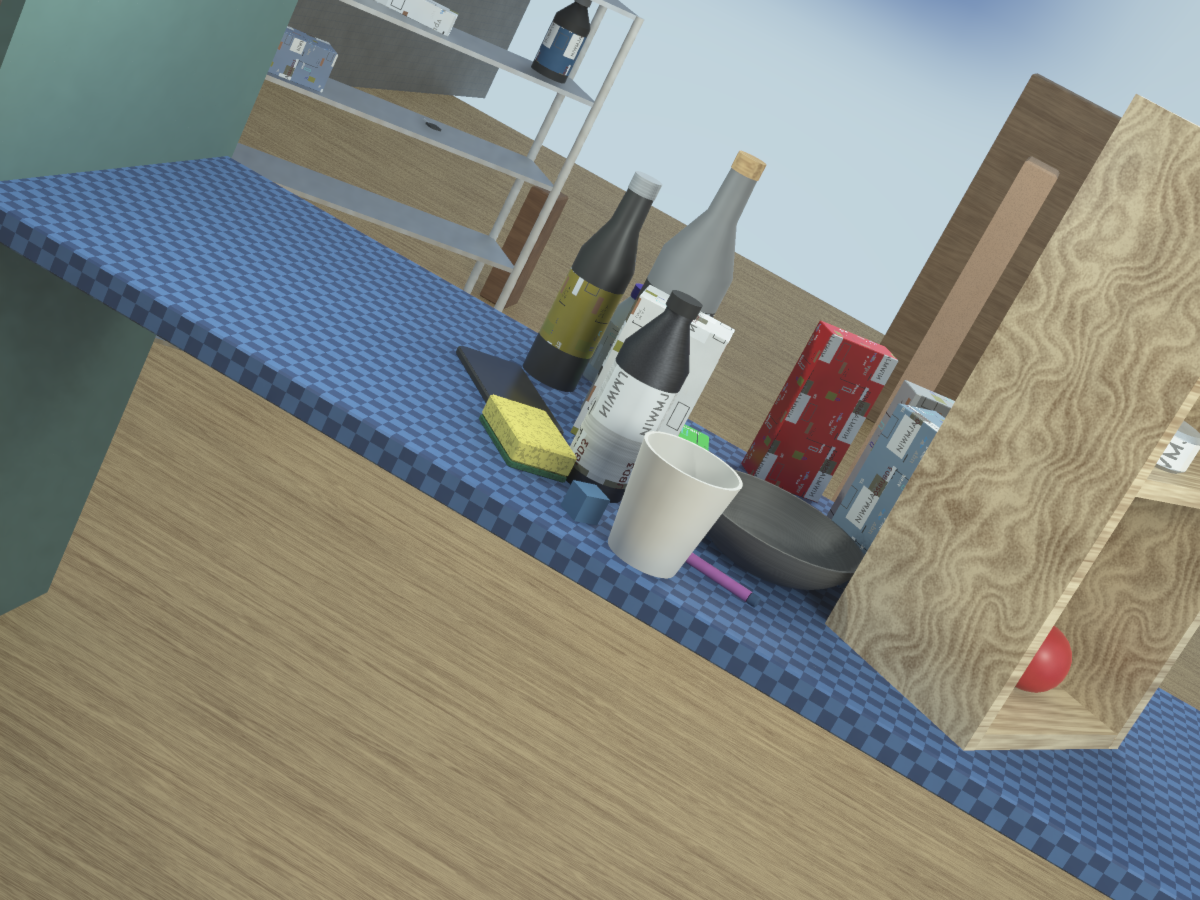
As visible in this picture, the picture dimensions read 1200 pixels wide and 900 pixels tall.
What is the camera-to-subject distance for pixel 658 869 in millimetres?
2337

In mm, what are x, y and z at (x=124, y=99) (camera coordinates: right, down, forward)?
(-462, -341, 1761)

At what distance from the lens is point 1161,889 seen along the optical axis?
142.5 cm

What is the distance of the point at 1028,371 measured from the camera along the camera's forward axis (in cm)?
148.5

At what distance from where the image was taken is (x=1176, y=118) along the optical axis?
4.646 ft

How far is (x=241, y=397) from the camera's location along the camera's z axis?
309.0 cm

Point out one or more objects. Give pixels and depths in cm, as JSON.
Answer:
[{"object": "cube", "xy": [585, 502], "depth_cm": 153.6}]

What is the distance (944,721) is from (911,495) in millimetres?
193

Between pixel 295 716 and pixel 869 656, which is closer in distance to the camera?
pixel 869 656

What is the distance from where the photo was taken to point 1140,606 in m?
1.65

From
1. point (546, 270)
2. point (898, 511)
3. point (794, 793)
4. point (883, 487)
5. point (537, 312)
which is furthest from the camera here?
point (546, 270)

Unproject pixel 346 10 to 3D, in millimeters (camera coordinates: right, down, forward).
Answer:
(-770, -1335, 5505)

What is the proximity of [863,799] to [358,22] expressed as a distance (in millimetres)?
3552

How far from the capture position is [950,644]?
4.947 feet

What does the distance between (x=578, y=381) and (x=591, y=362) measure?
0.07 meters

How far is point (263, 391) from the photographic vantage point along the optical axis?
154.2 centimetres

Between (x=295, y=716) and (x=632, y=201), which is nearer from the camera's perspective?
(x=632, y=201)

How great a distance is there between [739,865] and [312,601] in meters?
0.69
